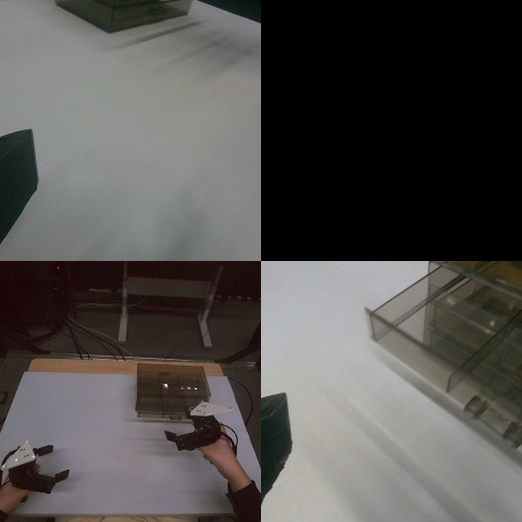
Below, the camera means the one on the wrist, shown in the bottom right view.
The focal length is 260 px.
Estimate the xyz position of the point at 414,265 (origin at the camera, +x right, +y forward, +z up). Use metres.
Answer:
(0.036, 0.401, 0.196)

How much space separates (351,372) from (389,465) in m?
0.110

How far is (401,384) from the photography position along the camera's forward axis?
26.6 centimetres

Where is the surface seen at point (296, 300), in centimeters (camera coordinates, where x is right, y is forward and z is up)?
(-13.4, 36.3, 12.7)

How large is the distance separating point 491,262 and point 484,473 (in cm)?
20.7

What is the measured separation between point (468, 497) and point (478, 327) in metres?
0.136

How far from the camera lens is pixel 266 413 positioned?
74 millimetres

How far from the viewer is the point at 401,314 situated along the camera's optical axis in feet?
0.687

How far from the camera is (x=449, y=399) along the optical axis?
0.253m

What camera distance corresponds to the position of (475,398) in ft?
0.485

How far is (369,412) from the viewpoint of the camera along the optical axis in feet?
0.817

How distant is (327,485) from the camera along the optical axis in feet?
0.690

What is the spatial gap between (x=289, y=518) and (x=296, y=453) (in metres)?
0.053

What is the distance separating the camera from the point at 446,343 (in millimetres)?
252

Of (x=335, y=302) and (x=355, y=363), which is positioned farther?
(x=335, y=302)

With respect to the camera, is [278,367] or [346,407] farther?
[278,367]

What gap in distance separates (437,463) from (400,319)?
0.123 metres

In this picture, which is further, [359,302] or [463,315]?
[359,302]

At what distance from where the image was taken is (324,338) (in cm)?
31.4

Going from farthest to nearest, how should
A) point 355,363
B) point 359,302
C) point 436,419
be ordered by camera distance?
point 359,302 → point 355,363 → point 436,419

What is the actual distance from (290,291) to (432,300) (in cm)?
24.4

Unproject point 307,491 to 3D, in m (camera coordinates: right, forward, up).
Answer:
(-0.068, 0.209, -0.081)

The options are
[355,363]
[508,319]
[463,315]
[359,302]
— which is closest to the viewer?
[508,319]
